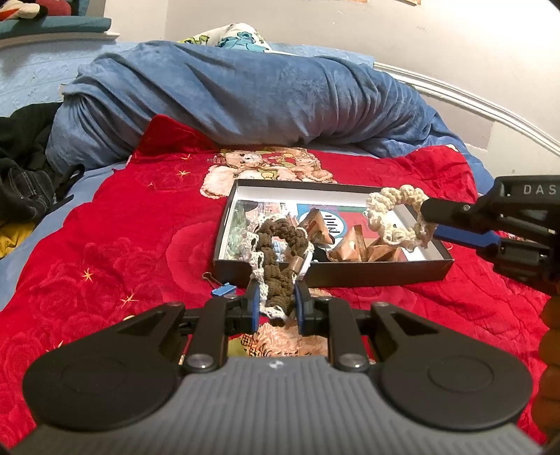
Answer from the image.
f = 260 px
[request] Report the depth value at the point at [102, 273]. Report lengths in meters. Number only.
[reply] 0.280
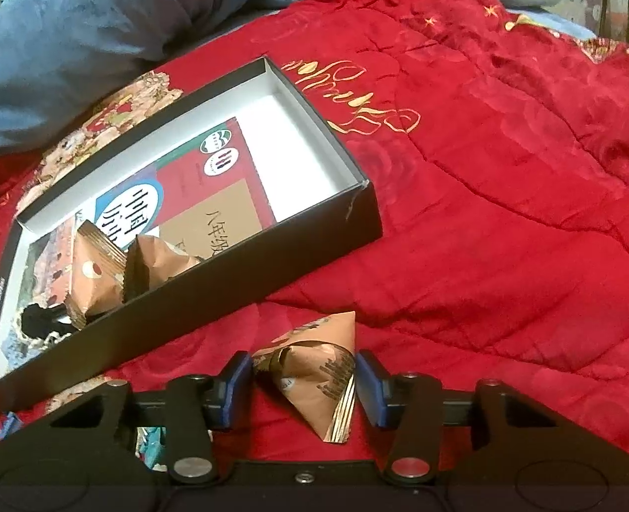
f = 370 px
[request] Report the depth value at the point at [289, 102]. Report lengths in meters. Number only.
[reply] 0.293
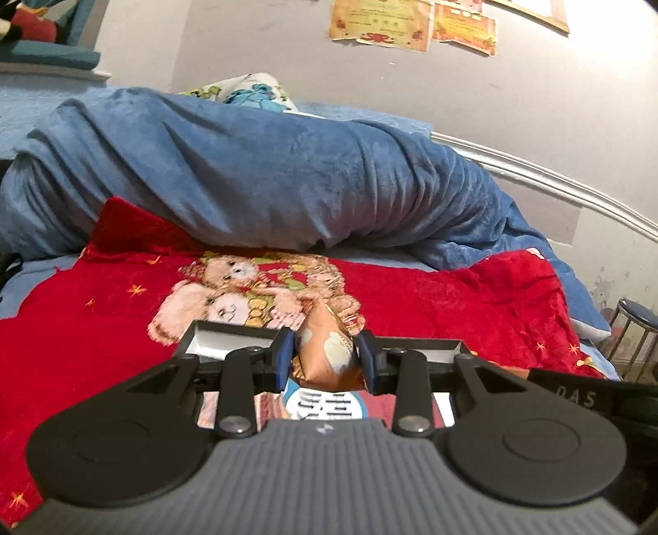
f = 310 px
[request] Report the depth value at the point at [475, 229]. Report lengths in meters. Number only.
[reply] 0.699
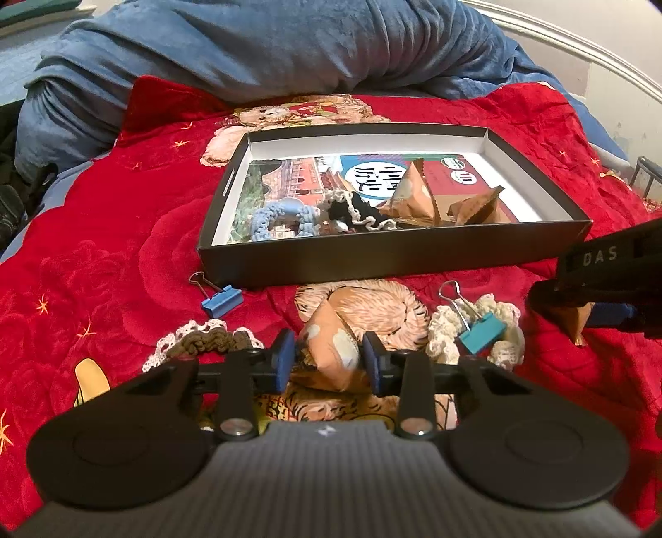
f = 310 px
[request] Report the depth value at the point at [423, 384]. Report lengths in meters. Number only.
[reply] 0.079
